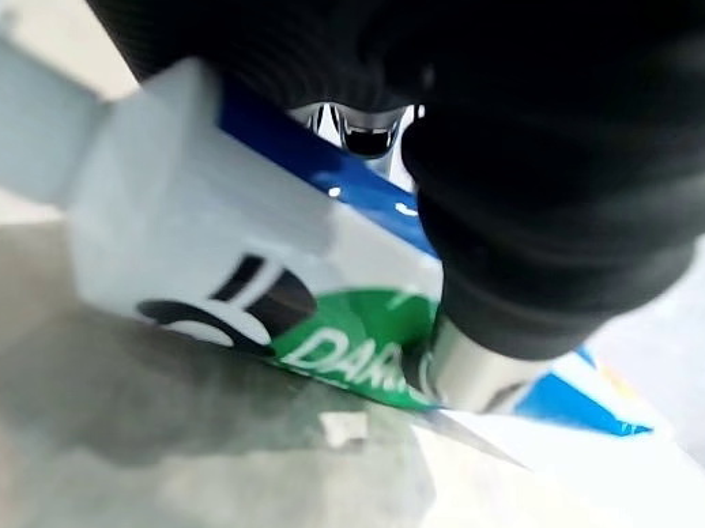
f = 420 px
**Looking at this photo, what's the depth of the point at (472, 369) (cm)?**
approximately 10.7 cm

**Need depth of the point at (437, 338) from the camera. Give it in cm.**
approximately 11.1 cm

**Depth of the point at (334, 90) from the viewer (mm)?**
approximately 85 mm

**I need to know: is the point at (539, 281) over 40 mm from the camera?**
yes

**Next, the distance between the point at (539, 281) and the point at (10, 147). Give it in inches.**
approximately 4.0 in

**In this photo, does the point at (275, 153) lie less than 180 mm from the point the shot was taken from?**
yes

